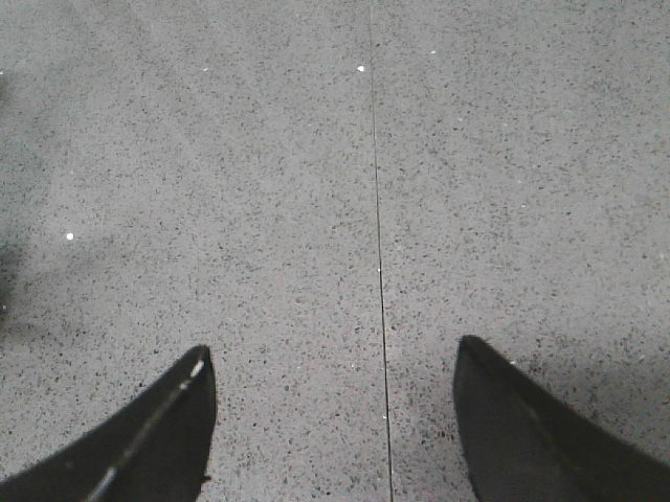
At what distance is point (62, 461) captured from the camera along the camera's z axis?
71 mm

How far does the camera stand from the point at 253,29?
49.1cm

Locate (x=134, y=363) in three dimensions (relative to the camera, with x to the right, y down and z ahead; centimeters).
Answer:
(-13.6, 8.6, 35.9)

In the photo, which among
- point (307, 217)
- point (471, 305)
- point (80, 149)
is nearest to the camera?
point (471, 305)

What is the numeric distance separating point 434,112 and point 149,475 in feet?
1.17

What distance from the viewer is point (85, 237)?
424mm

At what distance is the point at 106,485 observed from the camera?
6.5 centimetres

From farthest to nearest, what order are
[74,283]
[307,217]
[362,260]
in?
[74,283] > [307,217] > [362,260]

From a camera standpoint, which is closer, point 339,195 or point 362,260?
point 362,260

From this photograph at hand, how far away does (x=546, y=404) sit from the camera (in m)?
0.08

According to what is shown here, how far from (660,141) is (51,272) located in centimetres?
45.2

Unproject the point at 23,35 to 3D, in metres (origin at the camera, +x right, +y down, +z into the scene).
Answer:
(-0.351, -0.232, 0.592)

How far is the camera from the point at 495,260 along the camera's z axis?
32.6 centimetres

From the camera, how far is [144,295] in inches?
15.06

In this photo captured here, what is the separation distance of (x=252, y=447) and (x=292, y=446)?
0.03 m

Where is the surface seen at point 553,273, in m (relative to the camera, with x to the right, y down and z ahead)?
(0.134, 0.021, 0.313)

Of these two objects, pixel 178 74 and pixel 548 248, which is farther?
pixel 178 74

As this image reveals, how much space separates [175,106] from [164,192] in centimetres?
9.5

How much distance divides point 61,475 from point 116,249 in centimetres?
36.9

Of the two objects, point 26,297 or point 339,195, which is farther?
point 26,297

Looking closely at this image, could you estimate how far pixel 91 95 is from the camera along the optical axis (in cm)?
50.8

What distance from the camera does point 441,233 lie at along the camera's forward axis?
1.130ft

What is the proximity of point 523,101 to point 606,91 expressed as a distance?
0.177 feet
